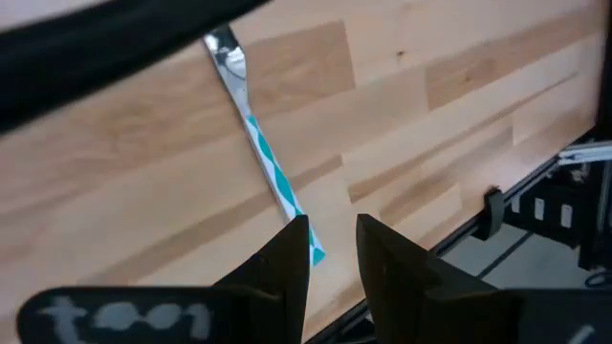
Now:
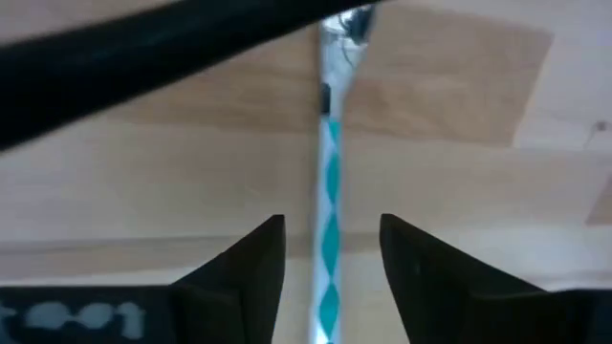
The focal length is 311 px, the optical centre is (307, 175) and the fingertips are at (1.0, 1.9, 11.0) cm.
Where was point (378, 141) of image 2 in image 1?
[280, 117]
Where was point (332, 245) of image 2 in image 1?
[284, 186]
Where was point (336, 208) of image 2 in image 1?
[276, 163]
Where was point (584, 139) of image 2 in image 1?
[396, 64]
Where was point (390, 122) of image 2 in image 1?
[282, 104]
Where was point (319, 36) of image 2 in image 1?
[220, 76]
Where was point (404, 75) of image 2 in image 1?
[275, 77]
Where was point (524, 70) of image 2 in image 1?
[338, 44]
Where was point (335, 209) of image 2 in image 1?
[275, 164]
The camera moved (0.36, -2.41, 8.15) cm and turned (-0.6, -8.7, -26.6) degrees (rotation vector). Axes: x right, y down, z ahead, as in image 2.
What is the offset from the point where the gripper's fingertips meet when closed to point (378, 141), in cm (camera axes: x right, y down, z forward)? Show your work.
Same point in image 1: (280, 117)
Lens distortion: small
Without the rotation = (280, 117) rotated by (0.6, 8.7, 26.6) degrees = (355, 118)
Shift in x = 355 - 378 = -23 px
Pixels from centre = 355 - 307 = 48 px
Depth = (focal length · move right - pixels from centre · move ahead) / shift = (311 · 0.36 - 48 · 8.15) / (-23) = (111.96 - 391.2) / (-23) = -279.24 / (-23) = 12.1 cm
Right of the camera = (x - centre x) · depth / focal length = (378 - 307) · 12.1 / 311 = 2.8 cm
Down from the camera = (y - centre y) · depth / focal length = (141 - 175) · 12.1 / 311 = -1.3 cm
Offset = (right, down, depth) - fingertips = (2.8, -1.3, 12.1) - (1.0, 1.9, 11.0) = (1.8, -3.2, 1.1) cm
Between the fingers? no
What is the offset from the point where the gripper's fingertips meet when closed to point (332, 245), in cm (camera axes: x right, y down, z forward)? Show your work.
Same point in image 1: (284, 186)
Lens distortion: small
Without the rotation = (284, 186) rotated by (0.6, 8.7, 26.6) degrees = (328, 182)
Shift in y = 182 - 245 = -63 px
Pixels from centre = 182 - 175 = 7 px
Depth = (focal length · move down - pixels from centre · move ahead) / shift = (311 · (-2.41) - 7 · 8.15) / (-63) = (-749.51 - 57.05) / (-63) = -806.56 / (-63) = 12.8 cm
Right of the camera = (x - centre x) · depth / focal length = (332 - 307) · 12.8 / 311 = 1.0 cm
Down from the camera = (y - centre y) · depth / focal length = (245 - 175) · 12.8 / 311 = 2.9 cm
Offset = (right, down, depth) - fingertips = (1.0, 2.9, 12.8) - (1.0, 1.9, 11.0) = (0.0, 1.0, 1.8) cm
Between the fingers? maybe
